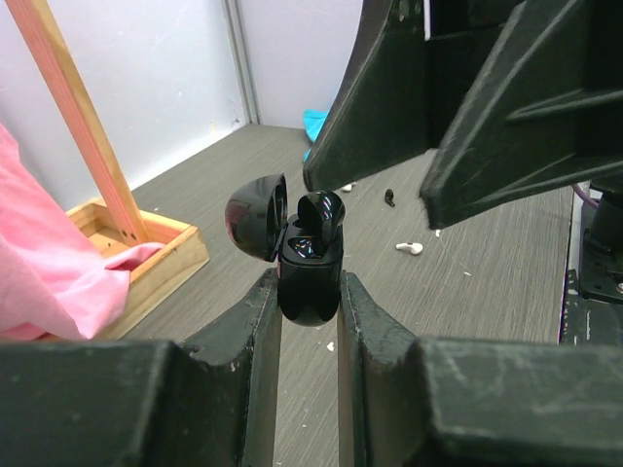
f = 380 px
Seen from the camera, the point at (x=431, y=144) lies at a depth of 7.1 inches.
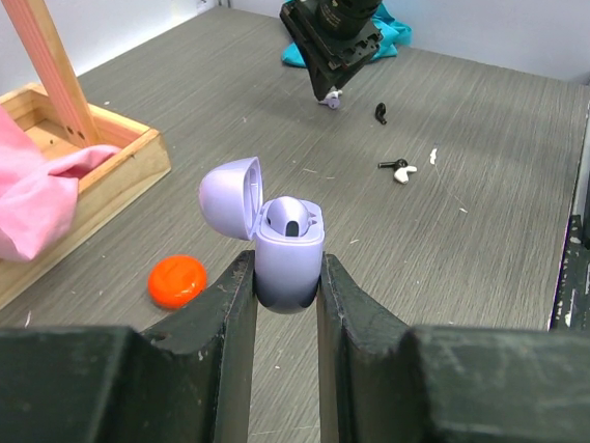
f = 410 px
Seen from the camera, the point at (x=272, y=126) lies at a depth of 20.9 inches.
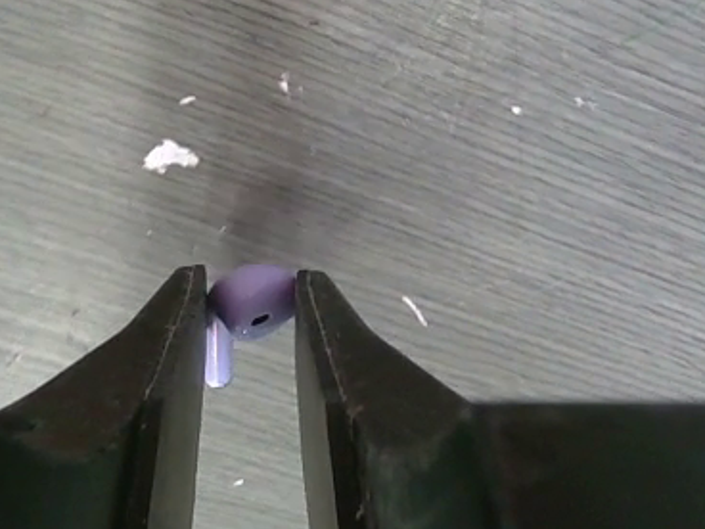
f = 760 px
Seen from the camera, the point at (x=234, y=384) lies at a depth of 7.1 inches.
